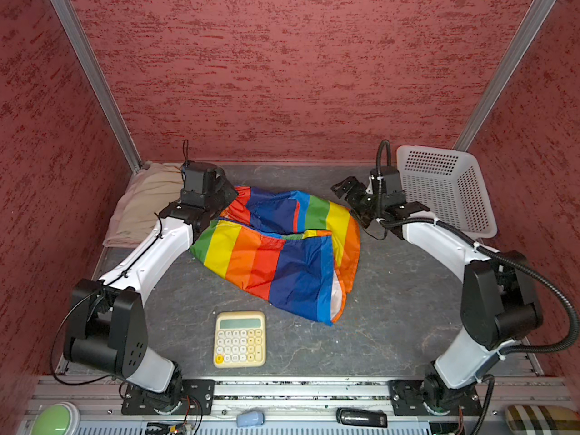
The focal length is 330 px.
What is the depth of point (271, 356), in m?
0.813
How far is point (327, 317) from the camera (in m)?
0.838
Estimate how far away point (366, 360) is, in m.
0.811
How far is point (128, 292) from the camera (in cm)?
45.0
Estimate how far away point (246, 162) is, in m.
1.299
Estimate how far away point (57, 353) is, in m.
0.842
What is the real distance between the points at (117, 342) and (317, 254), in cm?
62.3
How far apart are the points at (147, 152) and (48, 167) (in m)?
0.465
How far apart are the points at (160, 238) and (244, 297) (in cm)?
42.9
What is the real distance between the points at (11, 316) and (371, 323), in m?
0.828
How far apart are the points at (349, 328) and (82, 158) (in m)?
0.882
